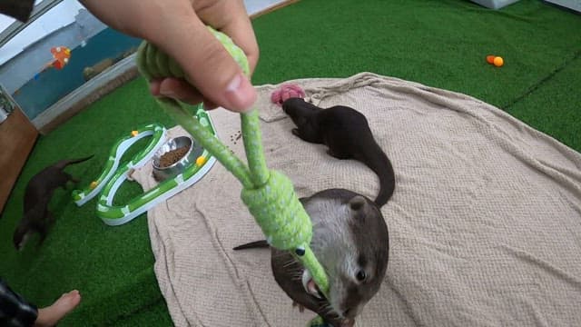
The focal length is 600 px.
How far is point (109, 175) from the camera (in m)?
1.68
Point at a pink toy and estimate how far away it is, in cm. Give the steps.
Position in the image: (286, 94)
Edge pixels: (270, 98), (301, 89)
Span in pixels = √((301 - 270)² + (98 - 89)²) = 32 px
True span ≈ 9.3 cm
Distance = focal length × true span / span in pixels = 600 × 9.3 / 32 = 174.4 cm
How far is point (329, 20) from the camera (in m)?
2.19
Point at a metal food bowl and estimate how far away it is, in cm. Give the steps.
Position in the image: (180, 162)
Edge pixels: (153, 174), (196, 143)
Span in pixels = √((196 - 153)² + (174 - 143)²) = 53 px
True span ≈ 14.3 cm
Distance = focal length × true span / span in pixels = 600 × 14.3 / 53 = 161.9 cm
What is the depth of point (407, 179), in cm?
133.9
